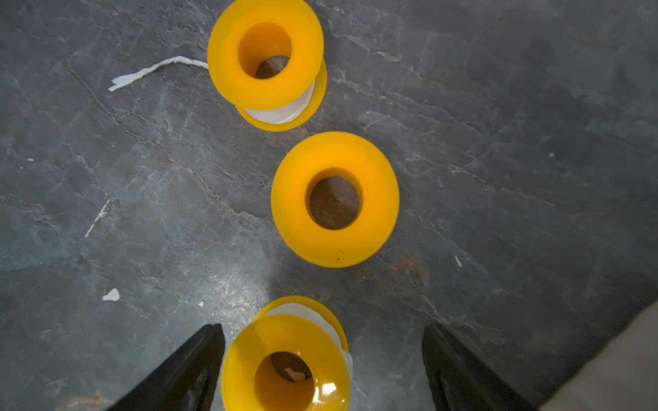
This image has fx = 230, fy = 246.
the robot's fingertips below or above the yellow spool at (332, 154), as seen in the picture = Below.
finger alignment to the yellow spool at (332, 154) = Right by 0.2 inches / up by 2.3 inches.
